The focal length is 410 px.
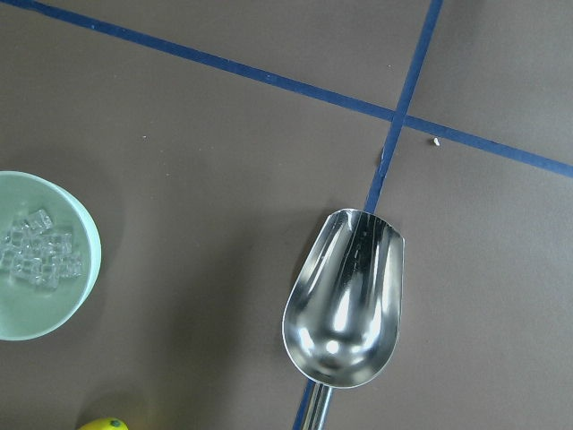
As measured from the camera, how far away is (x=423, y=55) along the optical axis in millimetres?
369

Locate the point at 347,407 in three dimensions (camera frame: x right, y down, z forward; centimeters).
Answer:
(5.6, 18.0, 38.5)

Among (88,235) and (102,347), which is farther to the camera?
(102,347)

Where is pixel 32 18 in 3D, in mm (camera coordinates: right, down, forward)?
(-232, -177, 374)

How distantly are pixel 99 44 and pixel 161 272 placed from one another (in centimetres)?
21.5

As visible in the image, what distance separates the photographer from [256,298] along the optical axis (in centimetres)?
38.2

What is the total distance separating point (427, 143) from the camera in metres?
0.372

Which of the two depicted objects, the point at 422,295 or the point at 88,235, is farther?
the point at 422,295

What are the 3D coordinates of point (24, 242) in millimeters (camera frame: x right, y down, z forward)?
(-236, 26, 371)

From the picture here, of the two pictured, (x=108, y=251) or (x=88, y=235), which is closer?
(x=88, y=235)

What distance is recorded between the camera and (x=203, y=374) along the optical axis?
38.6cm

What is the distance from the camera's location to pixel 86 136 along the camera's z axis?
1.240 feet

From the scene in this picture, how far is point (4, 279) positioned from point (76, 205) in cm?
10.8

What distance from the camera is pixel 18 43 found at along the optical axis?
37.5cm

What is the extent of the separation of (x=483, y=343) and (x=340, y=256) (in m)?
0.157

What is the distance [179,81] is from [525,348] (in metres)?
0.399

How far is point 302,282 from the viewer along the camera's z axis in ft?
1.215

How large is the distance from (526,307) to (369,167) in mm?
193

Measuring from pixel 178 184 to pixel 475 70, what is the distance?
0.286m

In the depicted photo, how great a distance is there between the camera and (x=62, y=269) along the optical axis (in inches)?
14.69

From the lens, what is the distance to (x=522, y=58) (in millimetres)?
367
